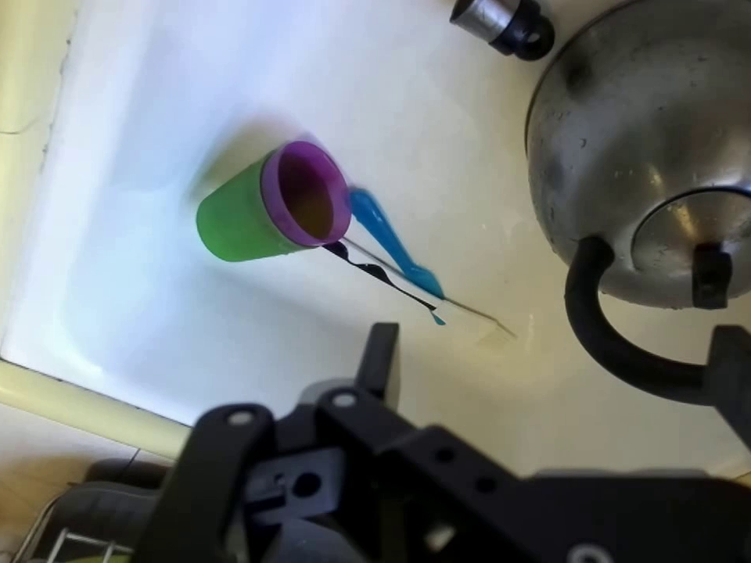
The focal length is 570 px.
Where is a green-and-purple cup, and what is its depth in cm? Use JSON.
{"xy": [275, 213], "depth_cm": 39.5}
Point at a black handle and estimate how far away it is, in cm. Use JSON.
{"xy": [669, 378], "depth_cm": 25.8}
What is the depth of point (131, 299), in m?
0.440
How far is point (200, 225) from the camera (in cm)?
44.8
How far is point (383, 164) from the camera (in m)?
0.446
